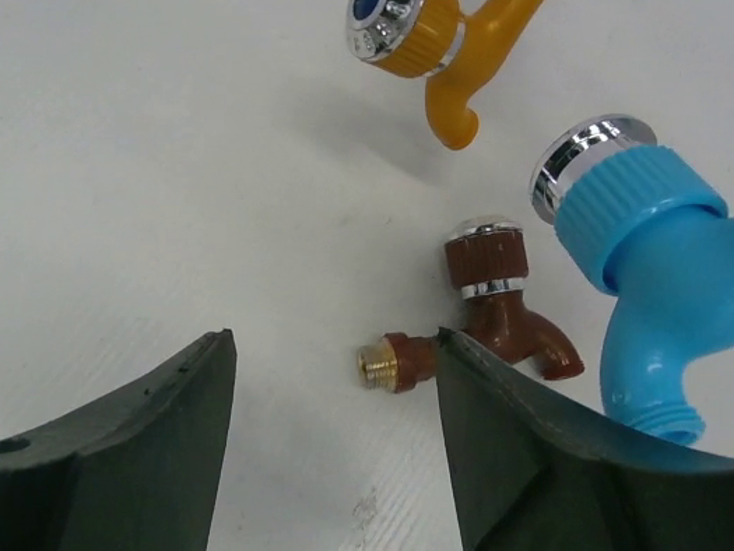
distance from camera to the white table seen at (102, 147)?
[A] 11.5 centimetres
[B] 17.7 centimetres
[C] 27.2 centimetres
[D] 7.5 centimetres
[C] 27.2 centimetres
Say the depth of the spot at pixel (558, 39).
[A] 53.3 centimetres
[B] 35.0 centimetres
[B] 35.0 centimetres
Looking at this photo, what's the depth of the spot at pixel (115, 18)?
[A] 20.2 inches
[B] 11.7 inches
[B] 11.7 inches
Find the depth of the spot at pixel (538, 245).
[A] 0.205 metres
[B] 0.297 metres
[B] 0.297 metres
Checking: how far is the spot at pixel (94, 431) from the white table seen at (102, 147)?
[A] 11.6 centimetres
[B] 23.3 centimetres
[B] 23.3 centimetres
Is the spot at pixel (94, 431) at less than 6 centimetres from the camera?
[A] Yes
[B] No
[B] No
